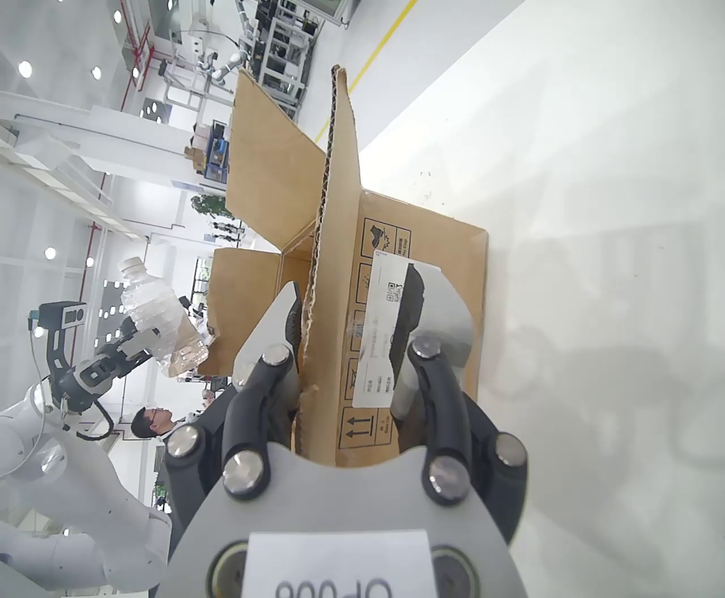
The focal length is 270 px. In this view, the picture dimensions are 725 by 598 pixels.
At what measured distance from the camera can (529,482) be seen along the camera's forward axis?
8.42 inches

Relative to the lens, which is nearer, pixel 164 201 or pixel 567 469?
pixel 567 469

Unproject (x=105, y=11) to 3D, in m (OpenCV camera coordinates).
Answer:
(-4.850, -5.452, 4.619)

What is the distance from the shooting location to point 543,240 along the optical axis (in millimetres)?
234

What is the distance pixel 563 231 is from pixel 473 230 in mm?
78

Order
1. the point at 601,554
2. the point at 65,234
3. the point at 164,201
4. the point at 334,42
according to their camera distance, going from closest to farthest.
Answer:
the point at 601,554
the point at 334,42
the point at 65,234
the point at 164,201

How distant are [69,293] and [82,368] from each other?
8.302 m

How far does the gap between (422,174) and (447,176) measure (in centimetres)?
5.8

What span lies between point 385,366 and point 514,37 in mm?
380

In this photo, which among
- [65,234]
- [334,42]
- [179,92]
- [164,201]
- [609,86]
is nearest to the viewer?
[609,86]

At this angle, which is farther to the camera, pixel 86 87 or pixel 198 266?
pixel 198 266

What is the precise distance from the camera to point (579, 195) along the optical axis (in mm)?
210

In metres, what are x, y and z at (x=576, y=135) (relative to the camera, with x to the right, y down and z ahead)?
(0.191, -0.129, 0.215)

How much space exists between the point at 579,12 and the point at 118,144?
24.553ft

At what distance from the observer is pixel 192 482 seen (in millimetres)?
62

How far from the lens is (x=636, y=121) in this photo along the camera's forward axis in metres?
0.176

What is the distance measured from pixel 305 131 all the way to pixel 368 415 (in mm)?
4512

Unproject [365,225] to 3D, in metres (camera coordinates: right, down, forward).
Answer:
(0.008, -0.043, 0.187)

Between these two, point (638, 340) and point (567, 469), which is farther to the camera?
point (567, 469)

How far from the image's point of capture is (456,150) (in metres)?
0.346

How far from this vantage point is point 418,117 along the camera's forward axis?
1.412 ft

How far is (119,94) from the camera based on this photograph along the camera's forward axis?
576.9cm

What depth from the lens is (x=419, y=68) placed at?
1518mm
